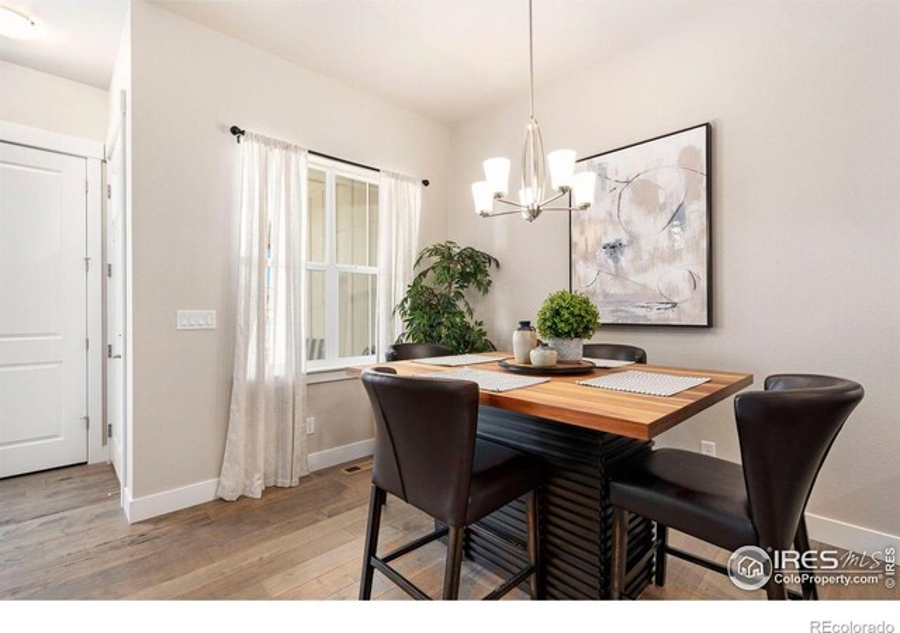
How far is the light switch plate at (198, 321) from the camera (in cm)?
262.5
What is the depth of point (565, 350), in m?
2.03
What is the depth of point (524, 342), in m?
2.10
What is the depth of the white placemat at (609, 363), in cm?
222.7
